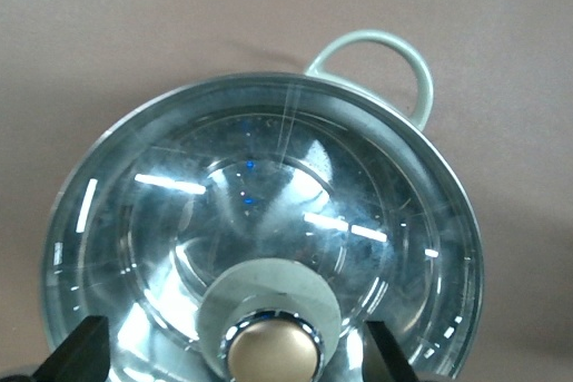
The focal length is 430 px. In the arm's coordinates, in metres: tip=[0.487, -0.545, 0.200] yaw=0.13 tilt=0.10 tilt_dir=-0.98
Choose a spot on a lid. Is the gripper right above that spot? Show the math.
Lid: pixel (236, 169)
Going straight down, the gripper lands at: (237, 315)
Gap right in the image: about -0.003 m
Gap up in the image: about 0.042 m
Image right, in the arm's axes = (cos(yaw), sin(yaw)) = (cos(0.13), sin(0.13)) = (0.992, 0.130)
Image up, in the arm's axes = (-sin(yaw), cos(yaw)) = (-0.130, 0.992)
Move = gap right * image right + gap up * image up = -0.003 * (0.992, 0.130) + 0.042 * (-0.130, 0.992) = (-0.008, 0.041) m
New position = tip + move = (0.487, -0.545) + (-0.008, 0.041) = (0.479, -0.504) m
Distance to move = sqrt((-0.008)^2 + 0.041^2) = 0.042 m
Lined up (within 0.02 m)? 0.042 >= 0.02, so no
